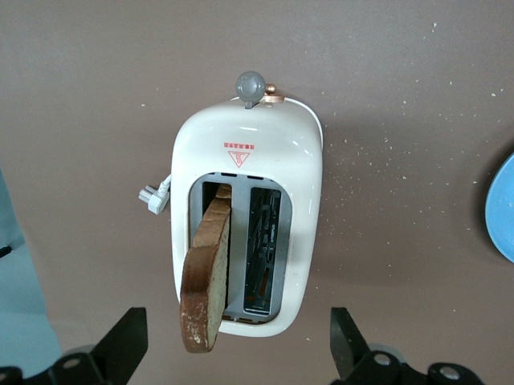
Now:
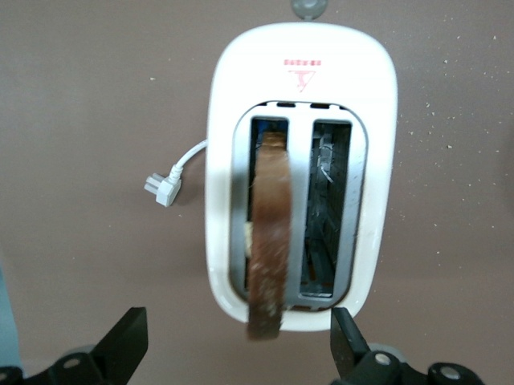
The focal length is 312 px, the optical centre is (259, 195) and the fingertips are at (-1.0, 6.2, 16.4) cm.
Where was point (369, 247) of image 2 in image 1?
[294, 283]
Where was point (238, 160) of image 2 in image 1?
[194, 211]
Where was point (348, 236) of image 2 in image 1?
[279, 273]
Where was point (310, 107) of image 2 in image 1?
[247, 178]
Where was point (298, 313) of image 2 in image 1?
[242, 324]
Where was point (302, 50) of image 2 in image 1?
[239, 136]
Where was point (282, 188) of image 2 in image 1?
[204, 262]
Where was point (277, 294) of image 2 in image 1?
[199, 331]
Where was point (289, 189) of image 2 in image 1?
[211, 261]
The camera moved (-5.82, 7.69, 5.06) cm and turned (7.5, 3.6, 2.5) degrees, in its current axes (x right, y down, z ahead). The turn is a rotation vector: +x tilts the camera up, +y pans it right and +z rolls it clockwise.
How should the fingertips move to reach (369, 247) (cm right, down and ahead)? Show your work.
In image 1: (294, 283)
Lens distortion: small
Corrected for the turn = (294, 283) rotated by (-7.5, -3.6, -2.5) degrees = (280, 327)
Shift in x = 280 − 369 = -89 px
Pixels from centre = 280 − 259 = 21 px
Depth = (focal length × move right − pixels from centre × move ahead) ÷ shift = (312 × (-5.82) − 21 × 5.06) ÷ (-89) = (-1815.84 − 106.26) ÷ (-89) = -1922.1 ÷ (-89) = 21.6 cm
Right of the camera = (x − centre x) × depth ÷ focal length = (369 − 259) × 21.6 ÷ 312 = 7.6 cm
Down from the camera = (y − centre y) × depth ÷ focal length = (247 − 195) × 21.6 ÷ 312 = 3.6 cm
From the fingertips = (right, down, depth) − fingertips = (7.6, 3.6, 21.6) − (-1.0, 6.2, 16.4) = (8.6, -2.6, 5.2) cm
If I closed now, would that point be between the fingertips? no
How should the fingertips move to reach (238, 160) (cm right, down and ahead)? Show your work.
In image 1: (194, 211)
Lens distortion: small
Corrected for the turn = (194, 211) rotated by (-7.5, -3.6, -2.5) degrees = (174, 256)
Shift in y = 256 − 160 = 96 px
Pixels from centre = 256 − 195 = 61 px
Depth = (focal length × move down − pixels from centre × move ahead) ÷ shift = (312 × 7.69 − 61 × 5.06) ÷ 96 = (2399.28 − 308.66) ÷ 96 = 2090.62 ÷ 96 = 21.8 cm
Right of the camera = (x − centre x) × depth ÷ focal length = (238 − 259) × 21.8 ÷ 312 = -1.5 cm
Down from the camera = (y − centre y) × depth ÷ focal length = (160 − 195) × 21.8 ÷ 312 = -2.4 cm
From the fingertips = (right, down, depth) − fingertips = (-1.5, -2.4, 21.8) − (-1.0, 6.2, 16.4) = (-0.5, -8.6, 5.4) cm
If I closed now, would that point be between the fingertips? no
